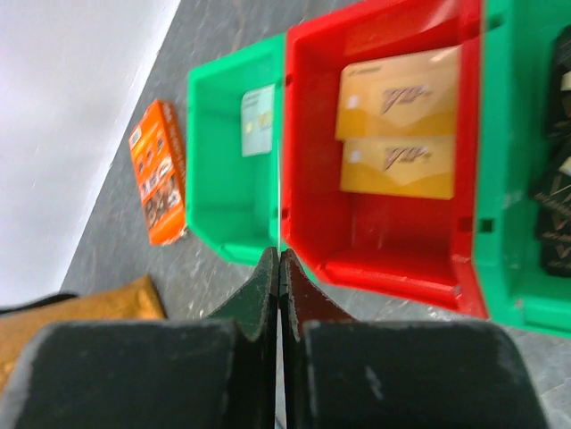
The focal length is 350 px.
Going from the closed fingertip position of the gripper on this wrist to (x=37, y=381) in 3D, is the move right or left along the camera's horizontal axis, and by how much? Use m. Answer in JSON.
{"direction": "left", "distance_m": 0.020}

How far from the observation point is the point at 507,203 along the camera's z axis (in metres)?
0.154

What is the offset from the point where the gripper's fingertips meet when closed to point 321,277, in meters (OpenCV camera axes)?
(0.030, 0.028, 0.112)

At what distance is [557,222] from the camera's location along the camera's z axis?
7.31 inches

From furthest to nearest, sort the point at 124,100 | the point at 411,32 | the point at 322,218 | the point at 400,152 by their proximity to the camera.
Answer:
1. the point at 124,100
2. the point at 322,218
3. the point at 400,152
4. the point at 411,32

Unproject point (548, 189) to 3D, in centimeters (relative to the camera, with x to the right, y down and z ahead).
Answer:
(14.0, -1.4, 18.3)

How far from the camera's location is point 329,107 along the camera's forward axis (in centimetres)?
26.0

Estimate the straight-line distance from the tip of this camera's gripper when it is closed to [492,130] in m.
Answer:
0.109

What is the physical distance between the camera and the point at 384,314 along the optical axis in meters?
0.275

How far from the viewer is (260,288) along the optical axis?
101 millimetres

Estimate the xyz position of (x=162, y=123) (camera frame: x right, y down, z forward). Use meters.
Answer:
(-0.161, -0.122, 0.462)

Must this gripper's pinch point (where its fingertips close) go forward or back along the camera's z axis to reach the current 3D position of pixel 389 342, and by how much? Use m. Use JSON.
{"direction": "back", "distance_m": 0.116}

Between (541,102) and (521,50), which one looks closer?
(521,50)

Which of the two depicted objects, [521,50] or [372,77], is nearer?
[521,50]

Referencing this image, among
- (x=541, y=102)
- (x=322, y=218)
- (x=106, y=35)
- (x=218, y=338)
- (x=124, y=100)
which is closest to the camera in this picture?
(x=218, y=338)

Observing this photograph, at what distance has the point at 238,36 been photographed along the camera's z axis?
392mm

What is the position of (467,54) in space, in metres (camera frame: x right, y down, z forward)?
(0.084, -0.074, 0.160)

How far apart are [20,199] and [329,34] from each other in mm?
684

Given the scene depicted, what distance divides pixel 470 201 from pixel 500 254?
0.026m

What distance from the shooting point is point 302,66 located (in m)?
0.236

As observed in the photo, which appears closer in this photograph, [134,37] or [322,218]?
[322,218]

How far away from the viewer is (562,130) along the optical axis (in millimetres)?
174

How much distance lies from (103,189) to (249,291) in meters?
0.669

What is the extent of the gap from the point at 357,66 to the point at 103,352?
0.260m

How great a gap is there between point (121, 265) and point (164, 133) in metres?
0.281

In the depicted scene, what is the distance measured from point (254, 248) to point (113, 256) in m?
0.434

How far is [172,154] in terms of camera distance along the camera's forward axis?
0.451m
